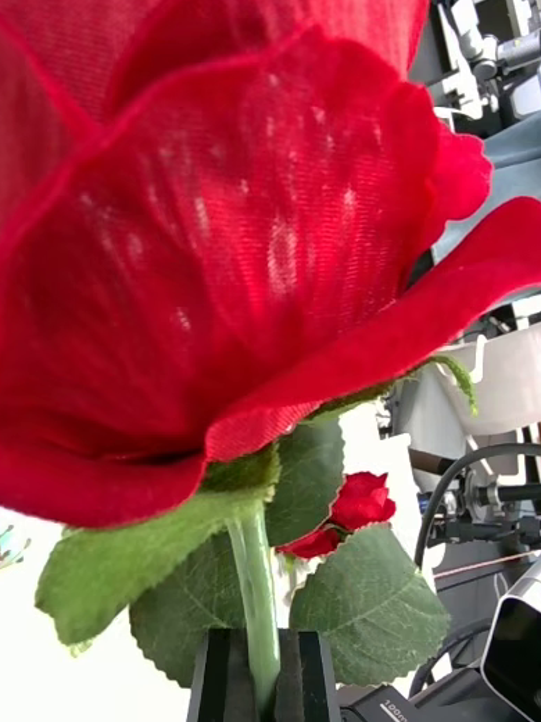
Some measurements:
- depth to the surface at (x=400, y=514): 75cm.
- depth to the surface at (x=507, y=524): 101cm.
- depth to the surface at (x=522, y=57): 178cm.
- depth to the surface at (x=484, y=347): 189cm.
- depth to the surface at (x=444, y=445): 198cm.
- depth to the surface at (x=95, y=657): 43cm.
